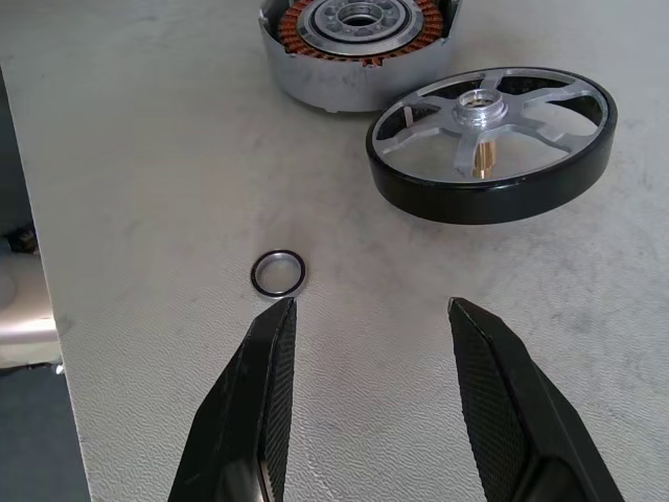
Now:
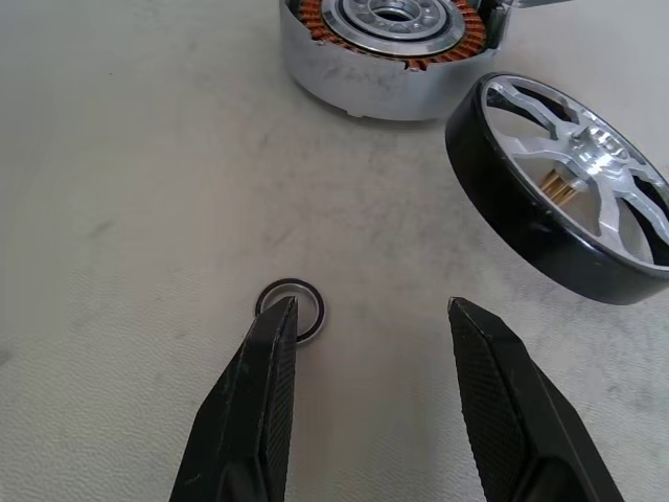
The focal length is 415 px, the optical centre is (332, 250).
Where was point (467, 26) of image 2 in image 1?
[426, 20]
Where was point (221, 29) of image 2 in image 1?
[220, 54]
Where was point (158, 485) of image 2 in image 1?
[182, 406]
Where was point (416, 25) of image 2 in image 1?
[378, 26]
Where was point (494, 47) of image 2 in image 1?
[446, 36]
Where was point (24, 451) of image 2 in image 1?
[88, 386]
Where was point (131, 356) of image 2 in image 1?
[158, 317]
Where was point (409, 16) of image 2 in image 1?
[374, 18]
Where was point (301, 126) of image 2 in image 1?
[288, 126]
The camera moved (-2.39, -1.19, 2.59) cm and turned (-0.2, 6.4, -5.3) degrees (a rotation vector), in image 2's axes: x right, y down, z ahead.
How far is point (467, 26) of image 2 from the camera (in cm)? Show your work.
Same point in image 1: (426, 20)
Lens distortion: small
With the camera's turn undone = (426, 20) rotated by (0.2, -6.4, 5.3) degrees = (399, 30)
Shift in x = 399 - 467 = -68 px
Pixels from centre = 399 - 332 = 67 px
Depth = (focal length * move right - pixels from centre * move ahead) / shift = (415 * (-2.39) - 67 * 2.59) / (-68) = (-991.85 - 173.53) / (-68) = -1165.38 / (-68) = 17.1 cm
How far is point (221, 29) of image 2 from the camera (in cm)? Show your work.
Same point in image 1: (220, 54)
Lens distortion: small
With the camera's turn undone = (220, 54) rotated by (0.2, -6.4, 5.3) degrees = (188, 33)
Shift in x = 188 - 221 = -33 px
Pixels from centre = 188 - 332 = -144 px
Depth = (focal length * move right - pixels from centre * move ahead) / shift = (415 * (-2.39) - (-144) * 2.59) / (-33) = (-991.85 - (-372.96)) / (-33) = -618.89 / (-33) = 18.8 cm
